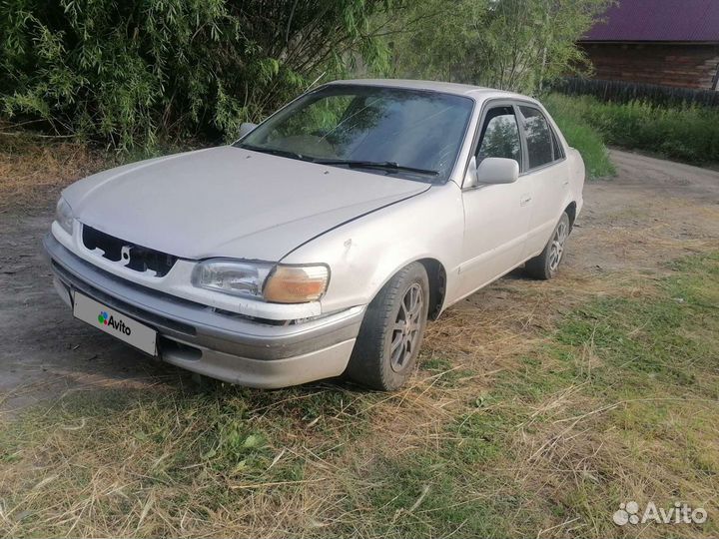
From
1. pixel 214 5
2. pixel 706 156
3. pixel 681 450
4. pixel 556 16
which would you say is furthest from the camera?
pixel 706 156

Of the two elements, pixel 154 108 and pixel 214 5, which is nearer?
pixel 214 5

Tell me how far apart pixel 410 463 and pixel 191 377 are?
1188 mm

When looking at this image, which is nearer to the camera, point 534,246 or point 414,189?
point 414,189

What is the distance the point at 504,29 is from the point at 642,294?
8.05 m

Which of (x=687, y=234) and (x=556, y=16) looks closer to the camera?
(x=687, y=234)

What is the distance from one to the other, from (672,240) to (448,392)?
5031 millimetres

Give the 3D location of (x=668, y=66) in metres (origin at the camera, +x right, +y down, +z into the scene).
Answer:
(11.30, -7.43, 22.50)

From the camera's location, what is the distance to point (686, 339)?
13.6ft

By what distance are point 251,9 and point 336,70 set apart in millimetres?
1234

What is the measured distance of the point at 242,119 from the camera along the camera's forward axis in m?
7.60

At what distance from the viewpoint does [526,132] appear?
4438 mm

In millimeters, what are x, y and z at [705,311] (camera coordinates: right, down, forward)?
(2641, 324, 4695)

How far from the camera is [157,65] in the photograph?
6.62m

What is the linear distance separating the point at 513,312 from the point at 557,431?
5.04 feet

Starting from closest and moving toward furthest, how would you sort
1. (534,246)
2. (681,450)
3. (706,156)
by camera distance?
1. (681,450)
2. (534,246)
3. (706,156)

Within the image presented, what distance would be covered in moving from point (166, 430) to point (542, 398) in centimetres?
191

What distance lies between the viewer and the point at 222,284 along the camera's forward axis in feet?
8.13

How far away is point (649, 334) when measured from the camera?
4199 millimetres

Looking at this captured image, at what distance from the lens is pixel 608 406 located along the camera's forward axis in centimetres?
324

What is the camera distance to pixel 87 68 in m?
6.34

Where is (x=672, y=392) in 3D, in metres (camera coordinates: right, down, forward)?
(1.75, 0.69, 3.43)

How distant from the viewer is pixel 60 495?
227cm
